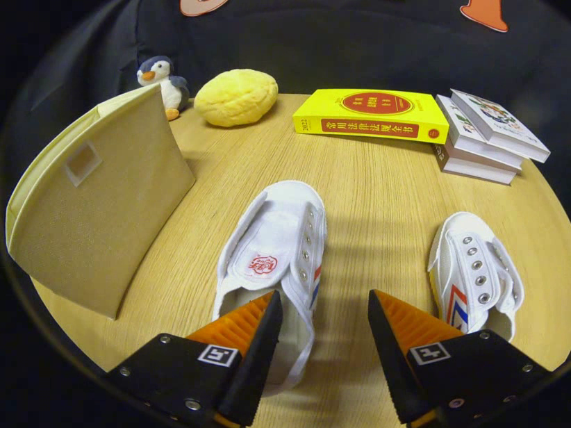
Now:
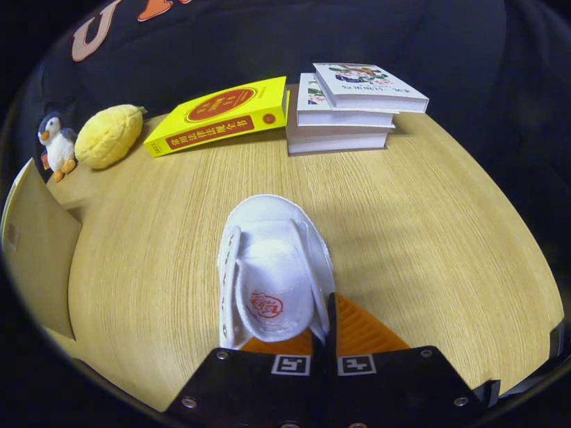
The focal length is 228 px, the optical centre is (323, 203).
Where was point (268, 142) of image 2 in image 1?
[419, 152]
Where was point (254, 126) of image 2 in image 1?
[418, 136]
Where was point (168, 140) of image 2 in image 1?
[323, 121]
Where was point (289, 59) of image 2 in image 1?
[421, 76]
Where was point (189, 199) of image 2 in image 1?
[354, 187]
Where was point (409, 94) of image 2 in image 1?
[538, 145]
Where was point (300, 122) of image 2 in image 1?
[457, 145]
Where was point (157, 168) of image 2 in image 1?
[305, 145]
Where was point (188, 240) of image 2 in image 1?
[358, 226]
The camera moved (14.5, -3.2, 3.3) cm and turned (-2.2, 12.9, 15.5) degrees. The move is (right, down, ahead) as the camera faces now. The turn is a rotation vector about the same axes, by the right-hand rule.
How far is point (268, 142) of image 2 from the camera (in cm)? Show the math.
Same point in image 1: (419, 152)
Lens distortion: too large to triangulate
Depth ≈ 36.2 cm
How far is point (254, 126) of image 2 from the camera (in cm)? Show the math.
Same point in image 1: (418, 136)
Lens distortion: too large to triangulate
Depth ≈ 32.8 cm
